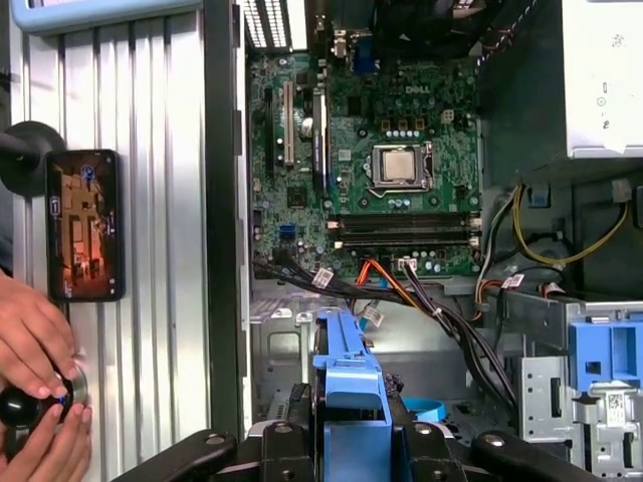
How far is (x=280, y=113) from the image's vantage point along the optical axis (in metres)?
0.424

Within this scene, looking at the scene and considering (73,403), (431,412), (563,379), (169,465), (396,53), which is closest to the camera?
(169,465)

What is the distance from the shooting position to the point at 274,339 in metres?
0.437

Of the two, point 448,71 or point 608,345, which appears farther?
point 448,71

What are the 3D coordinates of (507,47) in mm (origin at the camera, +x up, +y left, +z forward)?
(186, -174, 369)

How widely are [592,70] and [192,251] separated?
399 millimetres

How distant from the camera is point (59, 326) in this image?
0.421 meters

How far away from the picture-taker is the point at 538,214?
436 mm

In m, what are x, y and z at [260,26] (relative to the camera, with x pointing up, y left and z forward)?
(0.209, 0.058, 0.376)

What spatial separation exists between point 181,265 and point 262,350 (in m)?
0.131

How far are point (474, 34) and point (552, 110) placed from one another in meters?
0.101

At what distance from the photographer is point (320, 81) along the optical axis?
372mm

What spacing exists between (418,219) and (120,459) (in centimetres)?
42.3

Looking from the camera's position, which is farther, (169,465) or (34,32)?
(34,32)

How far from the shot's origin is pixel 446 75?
42.8 cm

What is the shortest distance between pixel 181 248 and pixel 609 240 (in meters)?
0.438

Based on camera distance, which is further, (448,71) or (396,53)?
(448,71)

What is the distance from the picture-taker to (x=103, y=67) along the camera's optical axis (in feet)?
1.458

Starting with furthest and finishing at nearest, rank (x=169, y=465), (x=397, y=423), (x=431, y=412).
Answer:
(x=431, y=412) > (x=397, y=423) > (x=169, y=465)

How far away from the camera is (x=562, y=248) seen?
0.434 meters

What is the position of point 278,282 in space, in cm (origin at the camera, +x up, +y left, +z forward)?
(-4.1, 4.7, 43.6)

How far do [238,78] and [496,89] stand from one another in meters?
0.266

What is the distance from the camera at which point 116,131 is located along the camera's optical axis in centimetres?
44.2
